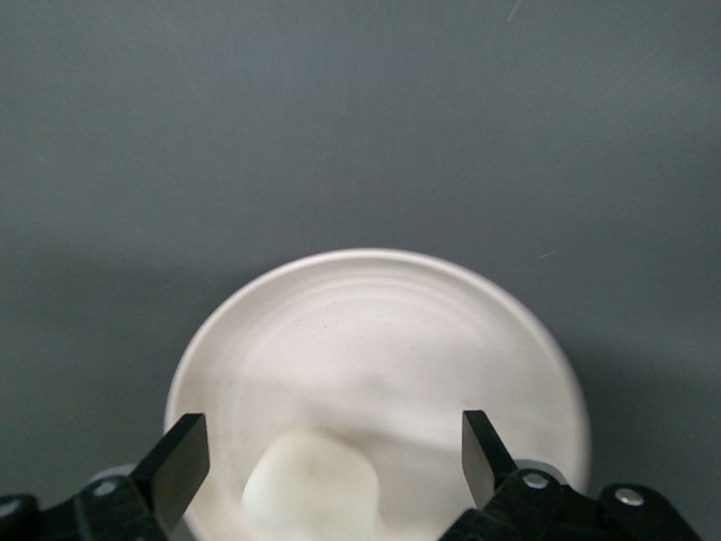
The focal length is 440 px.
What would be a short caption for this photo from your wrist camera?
Pale rounded object on white plate
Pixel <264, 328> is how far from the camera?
8.5in.
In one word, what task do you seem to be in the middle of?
Grasping
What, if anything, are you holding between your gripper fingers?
Nothing, the gripper is open
